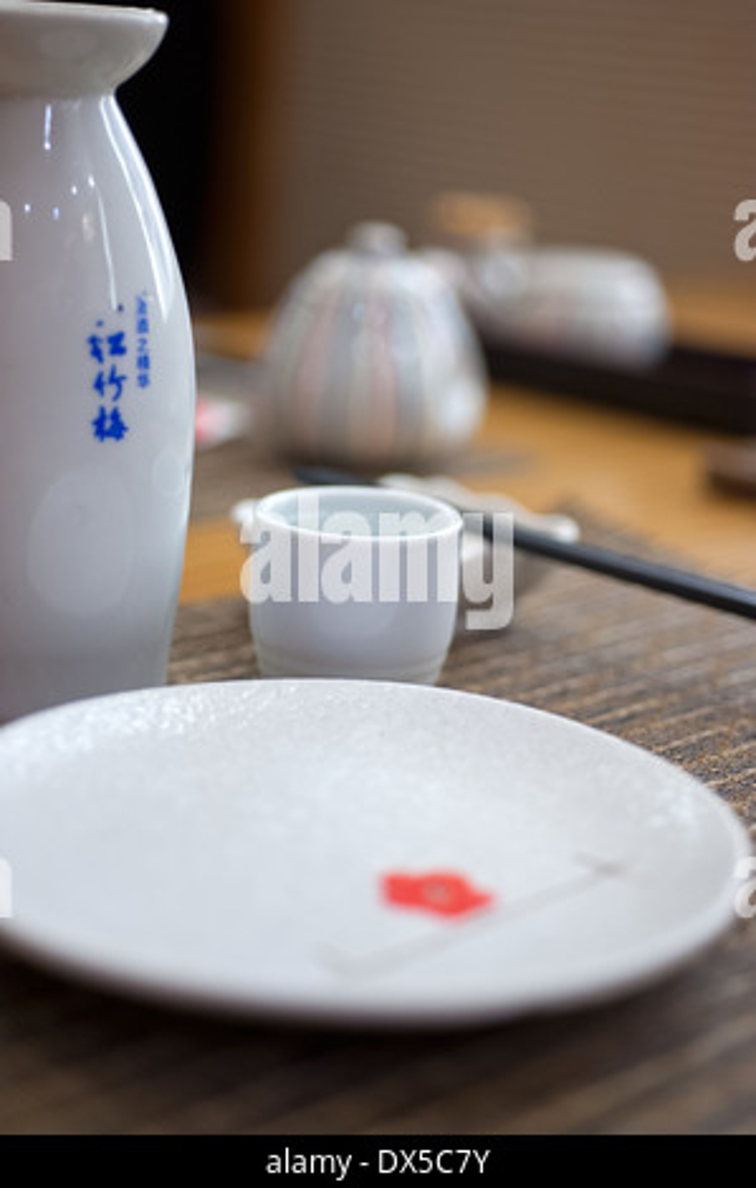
Tell me the width of the white sake cup in the real world.
Answer:
Around 49 mm.
How far back from the lens is the white sake cup?
Answer:
Around 525 mm.
